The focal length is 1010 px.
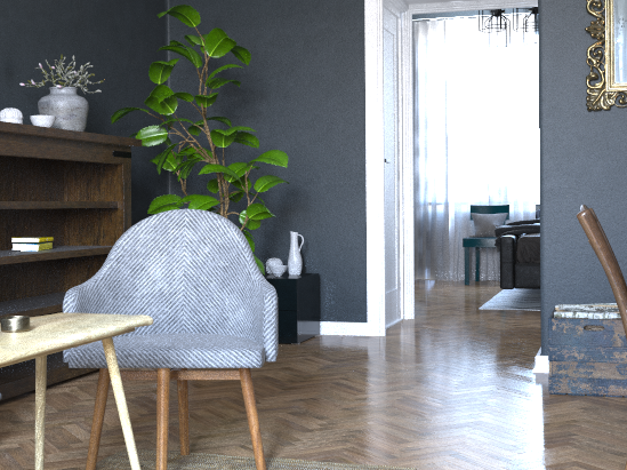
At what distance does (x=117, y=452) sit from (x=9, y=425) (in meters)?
0.65

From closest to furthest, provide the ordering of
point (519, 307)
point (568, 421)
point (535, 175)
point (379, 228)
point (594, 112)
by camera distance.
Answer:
point (568, 421)
point (594, 112)
point (379, 228)
point (519, 307)
point (535, 175)

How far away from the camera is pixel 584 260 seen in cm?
487

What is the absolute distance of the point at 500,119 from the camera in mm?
10564

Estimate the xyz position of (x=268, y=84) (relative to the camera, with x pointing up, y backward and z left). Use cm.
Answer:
(97, -650, 29)

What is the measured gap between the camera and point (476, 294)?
909cm

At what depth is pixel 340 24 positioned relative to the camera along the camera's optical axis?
6.35m

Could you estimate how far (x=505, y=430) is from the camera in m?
3.69

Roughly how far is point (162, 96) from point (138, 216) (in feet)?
4.05

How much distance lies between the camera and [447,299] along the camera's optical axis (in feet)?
28.5

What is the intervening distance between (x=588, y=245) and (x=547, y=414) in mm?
1185

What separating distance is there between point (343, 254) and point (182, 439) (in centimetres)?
316

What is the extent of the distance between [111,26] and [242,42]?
0.94 m

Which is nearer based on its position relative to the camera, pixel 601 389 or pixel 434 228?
pixel 601 389

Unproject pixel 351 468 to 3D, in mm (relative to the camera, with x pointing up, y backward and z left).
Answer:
(-721, -3165, -117)

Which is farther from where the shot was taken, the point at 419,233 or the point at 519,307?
the point at 419,233

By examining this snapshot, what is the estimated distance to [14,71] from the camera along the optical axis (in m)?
5.00

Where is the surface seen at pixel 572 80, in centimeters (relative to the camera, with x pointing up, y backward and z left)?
(74, -486, -125)

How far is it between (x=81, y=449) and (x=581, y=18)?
120 inches

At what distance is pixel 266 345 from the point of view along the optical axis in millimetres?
3028

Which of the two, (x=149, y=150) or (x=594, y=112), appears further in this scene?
(x=149, y=150)

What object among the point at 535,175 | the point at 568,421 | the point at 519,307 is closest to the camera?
the point at 568,421

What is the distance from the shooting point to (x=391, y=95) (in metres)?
6.91
